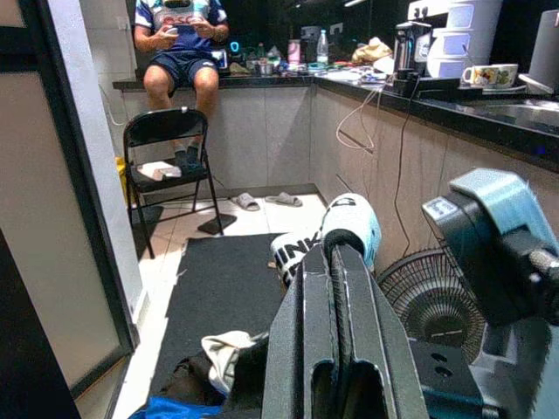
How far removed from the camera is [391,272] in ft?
2.31

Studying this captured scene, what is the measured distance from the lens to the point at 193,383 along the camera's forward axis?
48.4cm

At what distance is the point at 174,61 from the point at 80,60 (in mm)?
917

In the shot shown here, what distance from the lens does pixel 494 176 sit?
154 mm

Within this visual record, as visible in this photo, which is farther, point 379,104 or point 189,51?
point 189,51

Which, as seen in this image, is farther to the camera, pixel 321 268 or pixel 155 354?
pixel 155 354

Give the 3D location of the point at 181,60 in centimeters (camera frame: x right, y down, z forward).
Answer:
(-50.7, -75.3, 179.2)

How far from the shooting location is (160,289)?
1.43 meters

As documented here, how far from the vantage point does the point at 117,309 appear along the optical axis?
107.7 cm

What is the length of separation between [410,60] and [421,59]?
0.165 feet

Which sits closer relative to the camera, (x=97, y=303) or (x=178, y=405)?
(x=178, y=405)

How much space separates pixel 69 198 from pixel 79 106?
23.9cm

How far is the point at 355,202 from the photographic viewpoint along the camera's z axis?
128 millimetres

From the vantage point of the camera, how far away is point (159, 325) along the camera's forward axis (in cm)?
125.6

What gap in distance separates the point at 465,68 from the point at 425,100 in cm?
48.8

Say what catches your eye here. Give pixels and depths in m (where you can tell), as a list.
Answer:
- folding chair (170, 165): 1.676 m
- white sock (350, 228): 0.104 m
- person (180, 49)

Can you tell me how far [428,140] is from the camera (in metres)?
1.04

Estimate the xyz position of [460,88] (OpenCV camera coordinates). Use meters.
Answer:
(0.607, -0.411, 1.201)
